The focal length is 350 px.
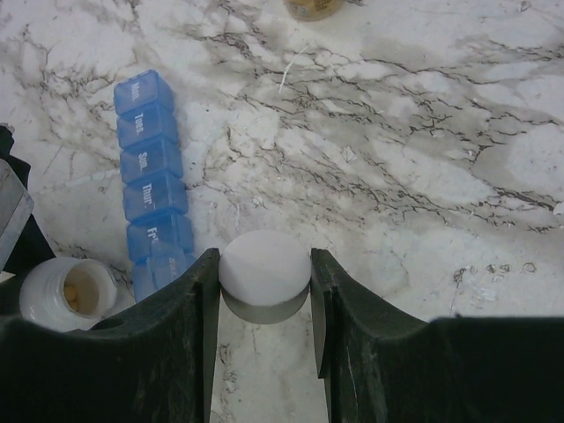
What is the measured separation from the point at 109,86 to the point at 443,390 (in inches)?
13.40

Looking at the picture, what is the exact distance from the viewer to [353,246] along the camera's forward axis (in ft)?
0.70

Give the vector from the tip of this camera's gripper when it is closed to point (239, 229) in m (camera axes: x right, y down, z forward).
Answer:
(-0.023, -0.007, 0.088)

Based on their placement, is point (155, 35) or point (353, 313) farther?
point (155, 35)

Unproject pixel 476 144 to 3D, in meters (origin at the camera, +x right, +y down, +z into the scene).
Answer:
(0.116, -0.042, 0.207)

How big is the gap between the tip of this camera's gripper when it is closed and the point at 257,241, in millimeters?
8

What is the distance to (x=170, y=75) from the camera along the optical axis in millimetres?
285

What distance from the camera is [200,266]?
0.12 meters

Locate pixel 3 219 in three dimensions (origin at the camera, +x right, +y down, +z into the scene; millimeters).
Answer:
(-95, 2, 116)

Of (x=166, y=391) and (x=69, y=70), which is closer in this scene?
(x=166, y=391)

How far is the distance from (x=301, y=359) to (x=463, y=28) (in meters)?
0.24

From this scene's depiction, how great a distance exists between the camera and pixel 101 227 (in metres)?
0.27

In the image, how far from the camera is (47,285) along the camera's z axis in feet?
0.62

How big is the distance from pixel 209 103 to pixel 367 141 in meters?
0.13

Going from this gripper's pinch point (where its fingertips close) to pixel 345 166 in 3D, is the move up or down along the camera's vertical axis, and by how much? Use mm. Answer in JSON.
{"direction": "up", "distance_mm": 49}

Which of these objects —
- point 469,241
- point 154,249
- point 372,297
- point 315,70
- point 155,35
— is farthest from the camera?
point 155,35

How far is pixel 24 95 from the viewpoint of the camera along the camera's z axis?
12.99 inches

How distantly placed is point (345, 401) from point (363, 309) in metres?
0.02

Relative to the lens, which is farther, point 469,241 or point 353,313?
point 469,241

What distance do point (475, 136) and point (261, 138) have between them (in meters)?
0.14

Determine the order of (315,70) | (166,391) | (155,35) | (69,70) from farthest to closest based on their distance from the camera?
1. (69,70)
2. (155,35)
3. (315,70)
4. (166,391)

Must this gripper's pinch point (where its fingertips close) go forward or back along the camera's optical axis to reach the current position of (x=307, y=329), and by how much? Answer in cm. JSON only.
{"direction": "forward", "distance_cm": 6.1}

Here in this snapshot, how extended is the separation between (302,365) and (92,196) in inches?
8.24

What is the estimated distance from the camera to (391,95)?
0.751 feet

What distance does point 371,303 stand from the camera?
3.41 inches

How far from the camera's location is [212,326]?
110 mm

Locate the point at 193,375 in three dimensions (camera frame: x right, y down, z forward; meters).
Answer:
(-0.022, 0.040, 0.084)
